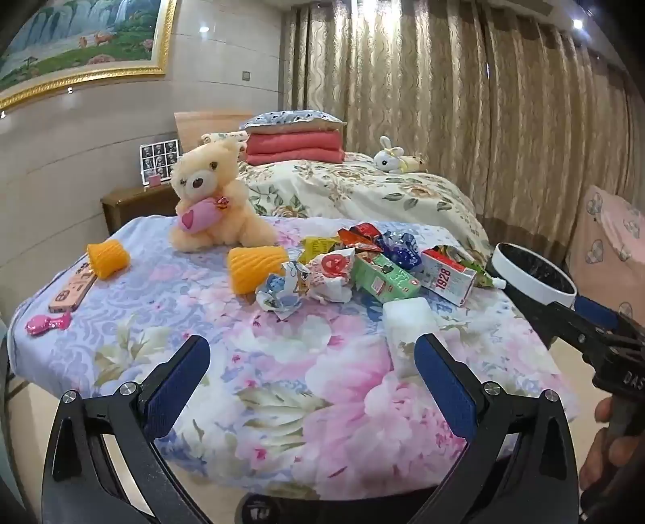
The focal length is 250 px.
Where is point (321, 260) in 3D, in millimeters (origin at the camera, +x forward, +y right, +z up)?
(295, 13, 5)

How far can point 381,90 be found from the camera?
1.606 meters

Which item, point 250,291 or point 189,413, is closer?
point 189,413

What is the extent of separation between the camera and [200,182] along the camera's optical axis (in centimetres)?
34.3

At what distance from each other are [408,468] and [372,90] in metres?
2.232

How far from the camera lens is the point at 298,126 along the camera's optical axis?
1236 millimetres

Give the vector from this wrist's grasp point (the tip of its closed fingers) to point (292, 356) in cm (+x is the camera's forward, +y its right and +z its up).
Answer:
(9.2, -1.7, -5.2)

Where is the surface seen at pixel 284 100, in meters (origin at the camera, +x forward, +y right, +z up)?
(2.033, -0.251, 1.596)

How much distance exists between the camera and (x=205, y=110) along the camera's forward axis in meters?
1.439

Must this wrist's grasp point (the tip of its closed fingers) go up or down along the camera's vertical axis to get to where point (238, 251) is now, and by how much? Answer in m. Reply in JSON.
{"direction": "up", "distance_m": 0.051}

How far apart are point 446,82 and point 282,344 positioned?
2144mm

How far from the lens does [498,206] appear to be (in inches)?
59.43

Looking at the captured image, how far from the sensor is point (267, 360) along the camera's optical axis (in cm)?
21.7

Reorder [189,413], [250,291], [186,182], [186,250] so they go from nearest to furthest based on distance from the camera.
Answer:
[189,413] < [250,291] < [186,182] < [186,250]

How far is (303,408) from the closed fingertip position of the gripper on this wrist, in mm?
91

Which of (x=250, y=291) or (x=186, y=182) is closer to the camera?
(x=250, y=291)

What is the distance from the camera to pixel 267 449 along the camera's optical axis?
0.466ft

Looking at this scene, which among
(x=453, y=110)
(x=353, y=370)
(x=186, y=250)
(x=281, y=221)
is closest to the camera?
(x=353, y=370)

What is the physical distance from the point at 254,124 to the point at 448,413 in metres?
1.479

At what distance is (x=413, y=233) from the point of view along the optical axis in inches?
19.98

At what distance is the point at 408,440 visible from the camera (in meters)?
0.142

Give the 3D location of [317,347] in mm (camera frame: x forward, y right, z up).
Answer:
(235, 7, -81)

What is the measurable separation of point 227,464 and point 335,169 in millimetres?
1148

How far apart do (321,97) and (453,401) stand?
7.728 feet

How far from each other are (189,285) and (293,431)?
249 millimetres

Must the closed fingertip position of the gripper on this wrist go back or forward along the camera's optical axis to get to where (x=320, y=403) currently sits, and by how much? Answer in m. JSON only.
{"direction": "forward", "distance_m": 0.049}

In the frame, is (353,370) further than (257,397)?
Yes
